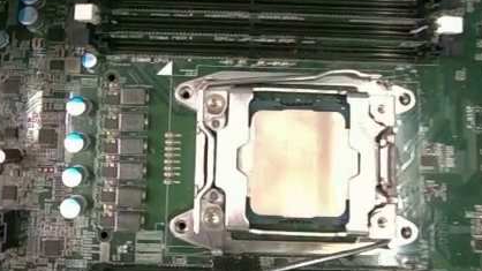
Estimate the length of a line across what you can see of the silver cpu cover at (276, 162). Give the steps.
True size ≈ 8.2 cm
Edge pixels: (194, 163), (394, 161)
Apparent size = √((394 − 194)² + (163 − 161)²) = 200 px
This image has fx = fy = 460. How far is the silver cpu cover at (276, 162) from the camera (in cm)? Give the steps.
Distance = focal length × true size ÷ apparent size = 460 × 8.2 ÷ 200 = 18.9 cm
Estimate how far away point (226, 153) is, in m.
0.187
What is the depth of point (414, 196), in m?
0.193
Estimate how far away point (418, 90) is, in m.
0.197
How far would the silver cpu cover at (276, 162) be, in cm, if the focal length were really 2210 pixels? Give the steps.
Distance = focal length × true size ÷ apparent size = 2210 × 8.2 ÷ 200 = 90.6 cm
